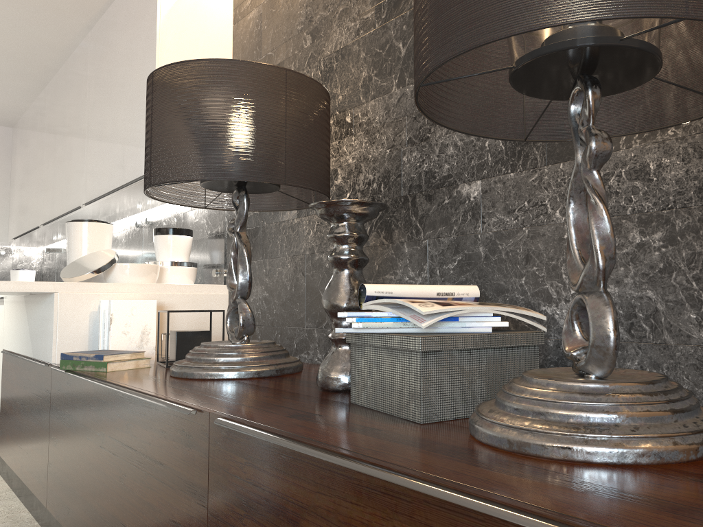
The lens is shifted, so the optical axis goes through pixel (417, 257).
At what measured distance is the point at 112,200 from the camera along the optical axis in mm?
3226

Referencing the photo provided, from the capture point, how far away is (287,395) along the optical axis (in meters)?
1.45

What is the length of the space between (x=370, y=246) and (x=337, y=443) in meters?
1.12

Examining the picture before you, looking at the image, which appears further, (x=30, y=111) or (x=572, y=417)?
(x=30, y=111)

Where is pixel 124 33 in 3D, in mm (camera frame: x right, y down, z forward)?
(-1456, -1114, 3000)

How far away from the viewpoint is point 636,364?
4.27ft

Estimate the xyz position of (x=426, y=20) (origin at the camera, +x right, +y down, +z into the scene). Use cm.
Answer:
(1, -37, 95)

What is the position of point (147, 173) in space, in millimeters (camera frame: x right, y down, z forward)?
(-820, -256, 1834)

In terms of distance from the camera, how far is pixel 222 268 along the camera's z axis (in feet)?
9.17

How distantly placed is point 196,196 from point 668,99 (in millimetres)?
1650

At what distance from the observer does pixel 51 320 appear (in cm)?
234

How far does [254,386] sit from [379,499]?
0.88 meters

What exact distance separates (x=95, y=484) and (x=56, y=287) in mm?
880

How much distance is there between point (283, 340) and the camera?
2409 millimetres

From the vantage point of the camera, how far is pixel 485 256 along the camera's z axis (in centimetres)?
163

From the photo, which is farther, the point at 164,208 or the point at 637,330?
the point at 164,208

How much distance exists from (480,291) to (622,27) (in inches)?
33.4

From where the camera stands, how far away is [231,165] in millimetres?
1734

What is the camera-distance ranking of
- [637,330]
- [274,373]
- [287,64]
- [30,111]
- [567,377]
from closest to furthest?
[567,377] < [637,330] < [274,373] < [287,64] < [30,111]

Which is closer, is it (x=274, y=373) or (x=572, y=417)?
(x=572, y=417)

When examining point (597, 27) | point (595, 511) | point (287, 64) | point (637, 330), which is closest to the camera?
point (595, 511)

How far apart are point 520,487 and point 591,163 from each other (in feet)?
1.77

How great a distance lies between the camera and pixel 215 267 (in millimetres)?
2852
